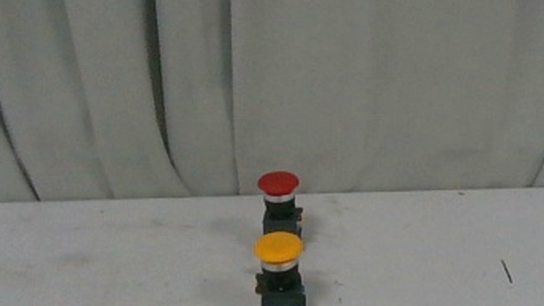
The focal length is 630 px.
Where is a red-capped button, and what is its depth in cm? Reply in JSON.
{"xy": [278, 183], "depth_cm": 58.3}
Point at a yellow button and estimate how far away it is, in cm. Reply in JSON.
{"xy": [278, 248], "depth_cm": 48.6}
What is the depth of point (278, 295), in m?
0.497
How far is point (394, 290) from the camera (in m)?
0.563
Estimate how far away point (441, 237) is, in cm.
64.0
